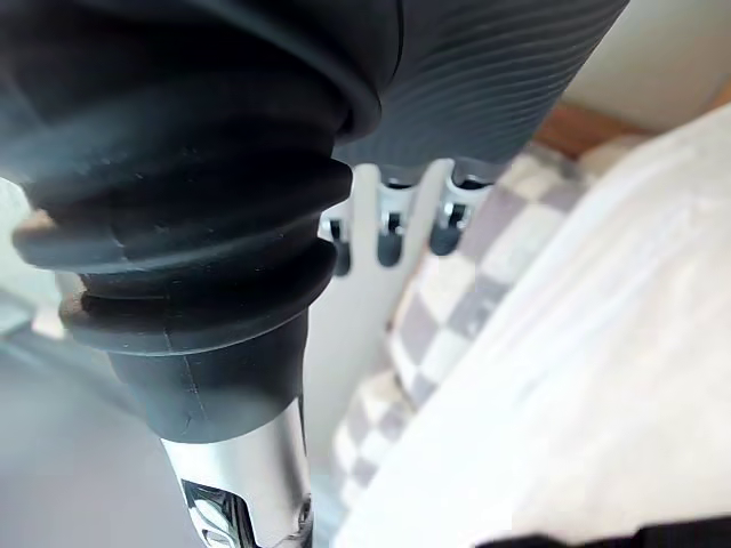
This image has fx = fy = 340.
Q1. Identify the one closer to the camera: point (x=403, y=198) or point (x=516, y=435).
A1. The closer one is point (x=403, y=198).

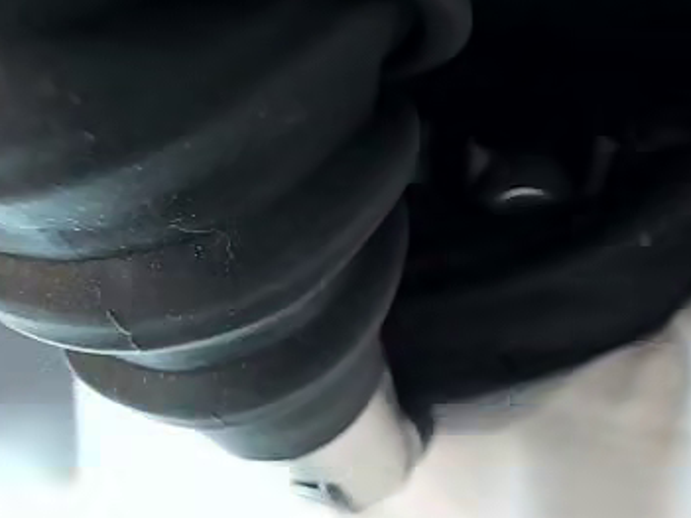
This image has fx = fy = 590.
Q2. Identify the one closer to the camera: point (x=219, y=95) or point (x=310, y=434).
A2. The closer one is point (x=219, y=95).

